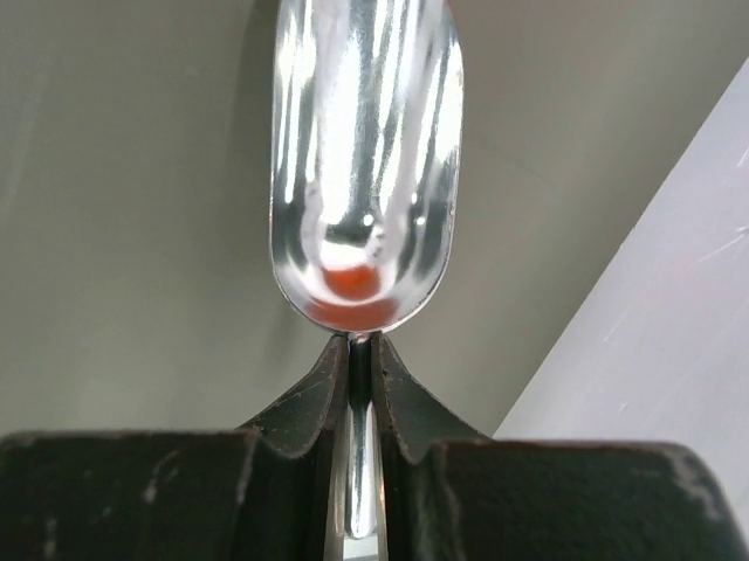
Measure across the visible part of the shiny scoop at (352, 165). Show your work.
Real span ≈ 5.7 cm
Endpoints: (271, 163), (457, 168)
Span in pixels = √((457 - 271)² + (168 - 163)²) = 186 px
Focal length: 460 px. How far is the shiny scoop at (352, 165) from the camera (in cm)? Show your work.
Depth = focal length × real span / span in pixels = 460 × 5.7 / 186 = 14.1 cm
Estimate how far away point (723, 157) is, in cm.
26.0
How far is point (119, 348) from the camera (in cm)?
16.3
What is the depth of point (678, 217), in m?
0.271
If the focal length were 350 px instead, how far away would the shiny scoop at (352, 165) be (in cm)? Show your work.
Depth = focal length × real span / span in pixels = 350 × 5.7 / 186 = 10.7 cm
